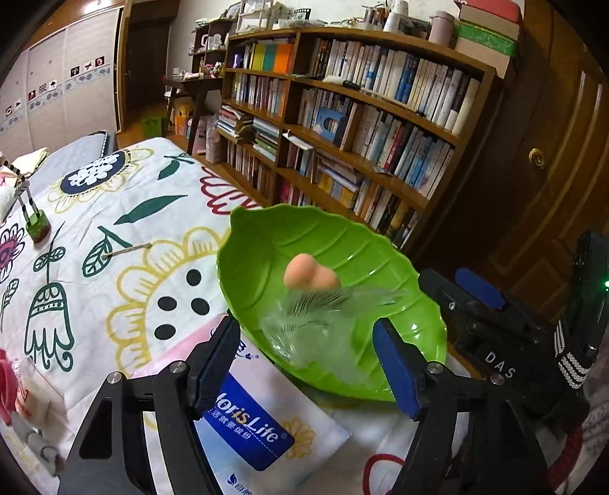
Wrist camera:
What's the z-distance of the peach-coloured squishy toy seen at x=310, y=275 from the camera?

Around 8.4 inches

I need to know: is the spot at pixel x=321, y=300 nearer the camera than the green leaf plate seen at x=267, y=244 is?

Yes

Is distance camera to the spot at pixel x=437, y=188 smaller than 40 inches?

Yes

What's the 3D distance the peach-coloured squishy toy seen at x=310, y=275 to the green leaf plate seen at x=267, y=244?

Around 2.5 inches

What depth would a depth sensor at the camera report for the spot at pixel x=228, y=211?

Around 11.4 inches

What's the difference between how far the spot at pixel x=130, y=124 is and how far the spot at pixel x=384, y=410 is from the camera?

Around 85.0 inches

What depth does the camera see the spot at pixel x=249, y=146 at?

Around 51.3 inches

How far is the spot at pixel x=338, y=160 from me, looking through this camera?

Around 36.5 inches

